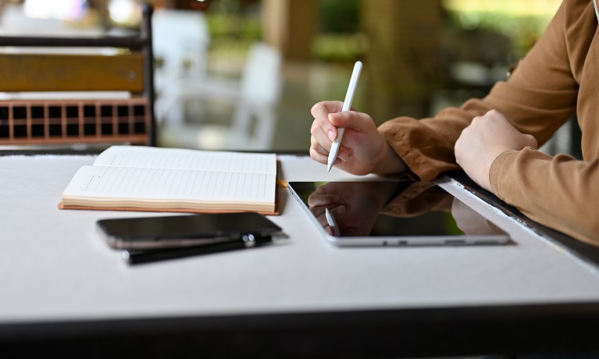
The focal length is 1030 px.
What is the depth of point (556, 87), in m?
1.321
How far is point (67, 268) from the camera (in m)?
0.846
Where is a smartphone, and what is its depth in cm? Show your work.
Location: (183, 229)
Endpoints: (100, 232), (278, 226)
Apparent span = sqrt((278 - 100)^2 + (232 - 226)^2) = 178 px
True span ≈ 15.6 cm
Depth = focal length * true span / apparent span = 1030 * 15.6 / 178 = 90.3 cm
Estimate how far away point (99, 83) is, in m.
1.531
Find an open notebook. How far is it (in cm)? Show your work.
Location: (176, 182)
Endpoints: (66, 186), (276, 180)
Apparent span = sqrt((276 - 66)^2 + (186 - 180)^2) = 210 px
True span ≈ 21.4 cm
Depth = focal length * true span / apparent span = 1030 * 21.4 / 210 = 105.0 cm
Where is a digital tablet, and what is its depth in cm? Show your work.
Location: (393, 215)
Endpoints: (291, 193), (507, 233)
Apparent span = sqrt((507 - 291)^2 + (233 - 193)^2) = 220 px
True span ≈ 21.3 cm
Depth = focal length * true span / apparent span = 1030 * 21.3 / 220 = 99.7 cm
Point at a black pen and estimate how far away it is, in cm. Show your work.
Location: (194, 250)
Endpoints: (124, 257), (272, 239)
Apparent span = sqrt((272 - 124)^2 + (257 - 239)^2) = 149 px
True span ≈ 12.7 cm
Depth = focal length * true span / apparent span = 1030 * 12.7 / 149 = 87.8 cm
